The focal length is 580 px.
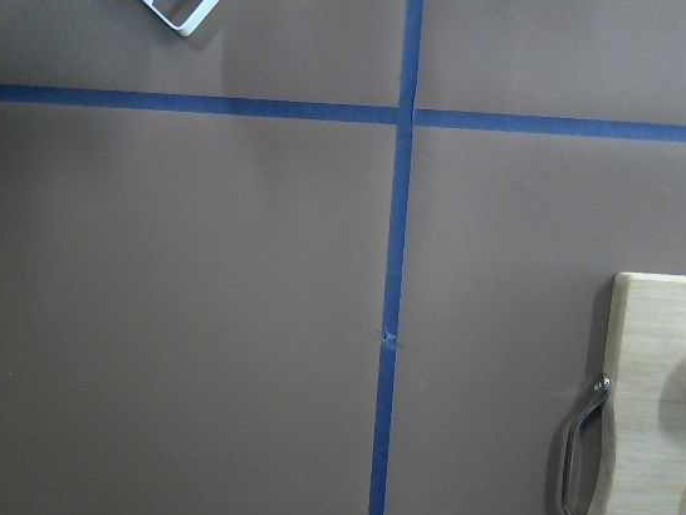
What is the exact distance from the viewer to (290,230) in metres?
0.359

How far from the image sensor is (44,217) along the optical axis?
359mm

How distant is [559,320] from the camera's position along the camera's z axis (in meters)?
0.362

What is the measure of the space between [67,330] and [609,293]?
339mm

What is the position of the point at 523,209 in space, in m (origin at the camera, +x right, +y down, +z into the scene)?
(0.109, -0.029, 0.357)

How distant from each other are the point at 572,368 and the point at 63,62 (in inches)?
14.32

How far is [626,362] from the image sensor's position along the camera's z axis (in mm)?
348

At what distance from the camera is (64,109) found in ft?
1.160

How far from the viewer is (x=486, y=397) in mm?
367

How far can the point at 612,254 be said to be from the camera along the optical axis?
358mm

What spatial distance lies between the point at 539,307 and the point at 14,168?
33.5 centimetres

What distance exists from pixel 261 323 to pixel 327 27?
0.183 metres

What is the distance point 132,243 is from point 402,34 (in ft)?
0.677

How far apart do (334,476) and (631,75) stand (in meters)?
0.304

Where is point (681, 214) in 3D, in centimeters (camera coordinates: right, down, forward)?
(20.4, -2.6, 35.6)

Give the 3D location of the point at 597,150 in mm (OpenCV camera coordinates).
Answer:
(152, -64, 353)

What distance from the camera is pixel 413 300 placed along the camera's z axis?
0.362m

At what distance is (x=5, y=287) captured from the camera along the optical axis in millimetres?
362
